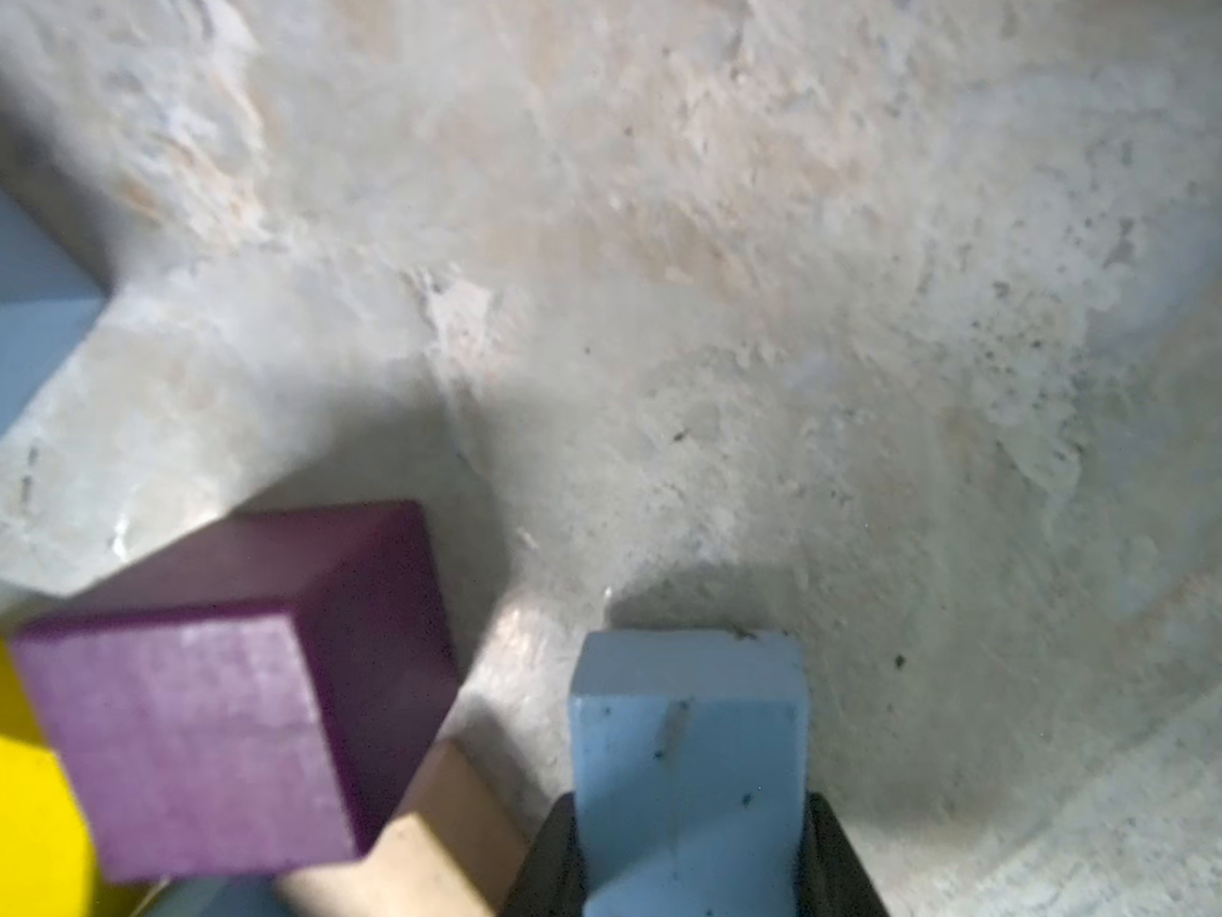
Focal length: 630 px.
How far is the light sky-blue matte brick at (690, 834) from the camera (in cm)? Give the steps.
Actual size ≈ 2.7 cm
Opposite edges: (579, 834), (801, 834)
Size in pixels = 801 - 579 = 222 px
Depth = focal length * actual size / size in pixels = 630 * 2.7 / 222 = 7.7 cm
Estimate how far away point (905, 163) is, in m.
0.076
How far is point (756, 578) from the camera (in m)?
0.090
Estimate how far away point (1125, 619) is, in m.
0.092
